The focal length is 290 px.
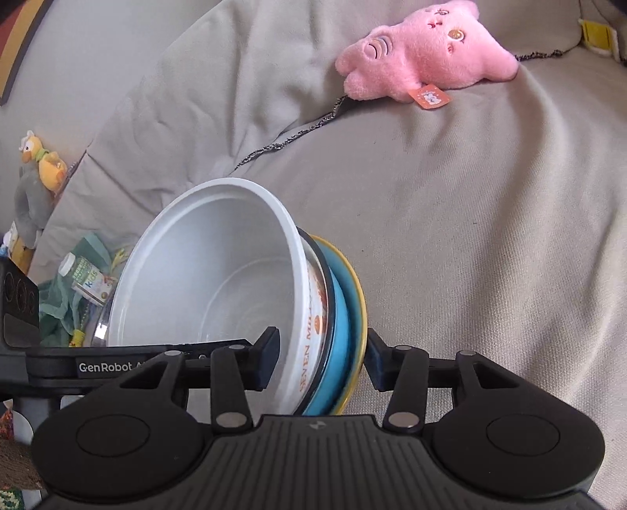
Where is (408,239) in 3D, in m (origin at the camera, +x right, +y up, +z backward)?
(0.070, 0.019, -0.219)

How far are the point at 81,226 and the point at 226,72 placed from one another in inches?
25.39

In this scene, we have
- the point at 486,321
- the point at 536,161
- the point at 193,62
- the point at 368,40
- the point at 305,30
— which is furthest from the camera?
the point at 193,62

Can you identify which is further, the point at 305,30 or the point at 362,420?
the point at 305,30

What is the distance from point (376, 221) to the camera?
0.248m

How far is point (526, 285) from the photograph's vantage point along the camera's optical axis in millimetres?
149

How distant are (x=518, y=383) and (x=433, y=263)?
14.2cm

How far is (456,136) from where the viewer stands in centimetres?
24.4

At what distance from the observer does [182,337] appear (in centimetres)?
16.2

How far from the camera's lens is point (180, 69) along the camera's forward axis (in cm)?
38.0

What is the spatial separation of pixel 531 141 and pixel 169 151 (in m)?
0.585

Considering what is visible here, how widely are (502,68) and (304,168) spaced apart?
0.965ft

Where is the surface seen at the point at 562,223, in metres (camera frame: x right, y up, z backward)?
(0.170, 0.028, -0.151)

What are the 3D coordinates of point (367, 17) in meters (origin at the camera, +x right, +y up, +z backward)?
(0.074, 0.369, -0.319)

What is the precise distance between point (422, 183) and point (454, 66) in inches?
7.28

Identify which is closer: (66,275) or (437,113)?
(437,113)

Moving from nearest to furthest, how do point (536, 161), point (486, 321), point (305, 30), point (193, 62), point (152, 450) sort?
point (152, 450) → point (486, 321) → point (536, 161) → point (305, 30) → point (193, 62)

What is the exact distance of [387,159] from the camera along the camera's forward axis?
11.21 inches

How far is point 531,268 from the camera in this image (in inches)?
5.94

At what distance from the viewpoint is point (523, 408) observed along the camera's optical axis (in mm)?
52

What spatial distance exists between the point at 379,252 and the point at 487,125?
17.5cm

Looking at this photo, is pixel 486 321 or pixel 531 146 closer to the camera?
pixel 486 321

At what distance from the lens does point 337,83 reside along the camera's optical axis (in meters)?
0.394
